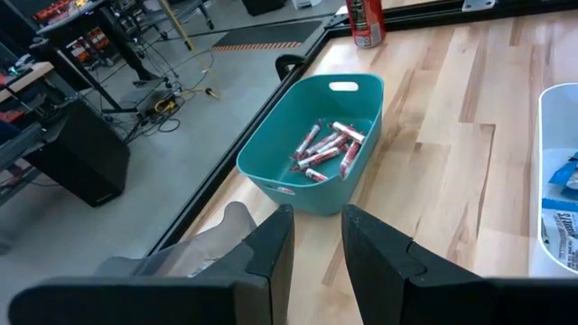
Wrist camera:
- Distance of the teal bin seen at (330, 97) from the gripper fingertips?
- 375 mm.
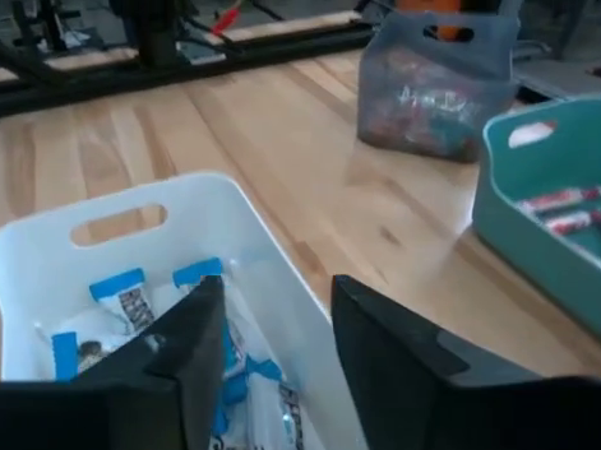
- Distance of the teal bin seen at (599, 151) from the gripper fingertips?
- 343 mm.
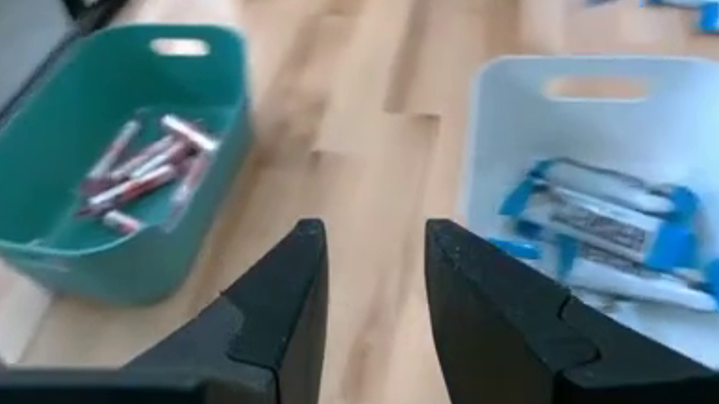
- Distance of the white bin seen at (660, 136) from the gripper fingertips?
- 318 mm.
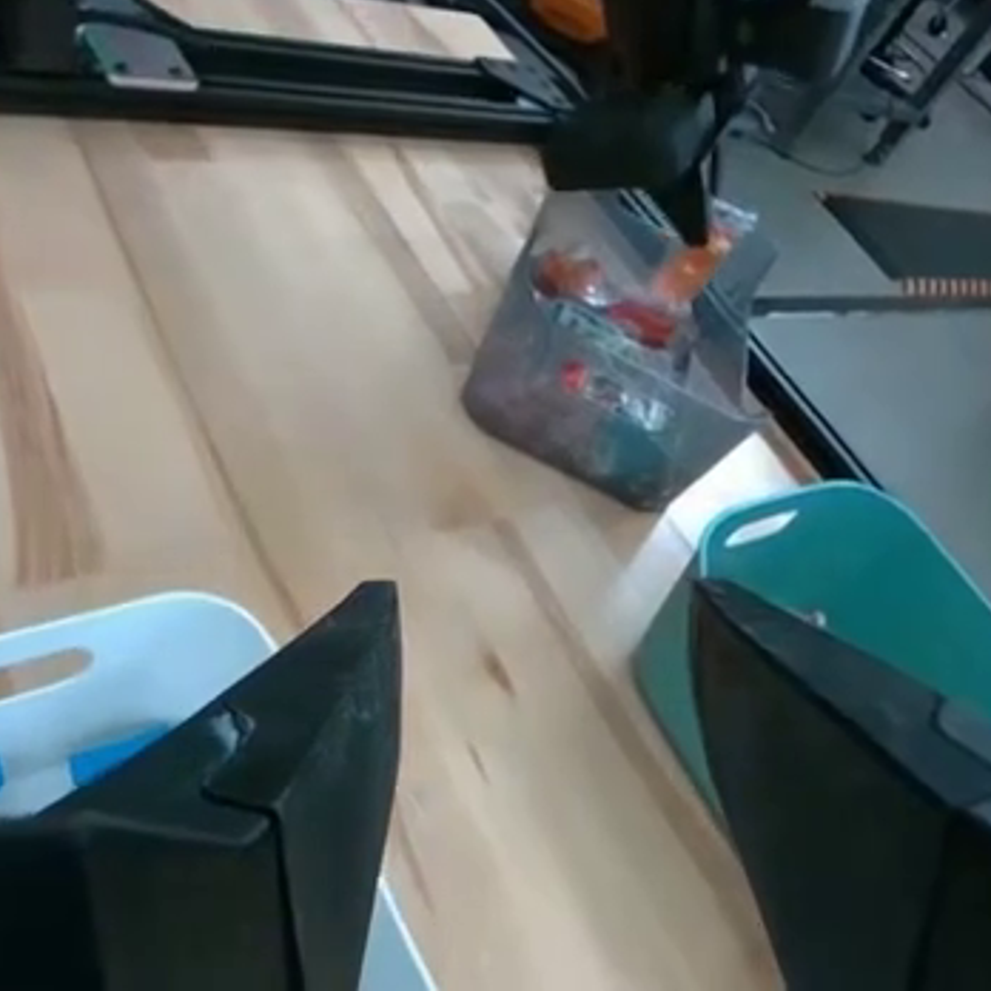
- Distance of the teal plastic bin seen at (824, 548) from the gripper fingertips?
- 358 mm.
